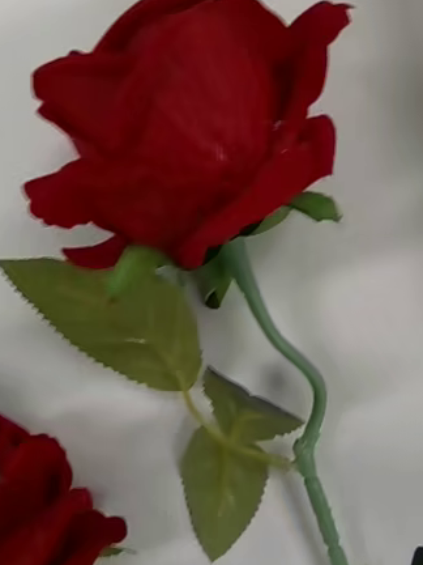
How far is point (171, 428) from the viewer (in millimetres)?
188

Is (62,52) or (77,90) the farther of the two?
(62,52)

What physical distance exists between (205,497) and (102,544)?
0.04 meters

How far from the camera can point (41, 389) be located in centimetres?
18.8

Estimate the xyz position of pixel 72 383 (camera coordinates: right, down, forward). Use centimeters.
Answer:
(-5.2, 3.8, 18.8)

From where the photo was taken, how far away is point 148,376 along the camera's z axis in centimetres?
17.5

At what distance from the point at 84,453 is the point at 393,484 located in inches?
4.54

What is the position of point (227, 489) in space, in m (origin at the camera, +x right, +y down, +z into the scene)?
(0.006, 0.077, 0.187)

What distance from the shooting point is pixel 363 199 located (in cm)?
17.8

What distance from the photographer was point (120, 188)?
122mm

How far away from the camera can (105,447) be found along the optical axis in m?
0.19

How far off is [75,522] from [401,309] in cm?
13.2

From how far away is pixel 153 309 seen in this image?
0.16 metres

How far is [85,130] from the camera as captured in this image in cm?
12.1

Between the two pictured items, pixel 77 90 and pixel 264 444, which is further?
pixel 264 444

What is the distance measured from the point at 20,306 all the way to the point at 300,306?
10.2 centimetres

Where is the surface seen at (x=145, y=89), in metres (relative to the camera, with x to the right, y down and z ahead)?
(-0.015, -0.042, 0.114)

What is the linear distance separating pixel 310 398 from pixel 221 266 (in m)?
0.06

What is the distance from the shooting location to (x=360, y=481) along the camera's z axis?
189 mm
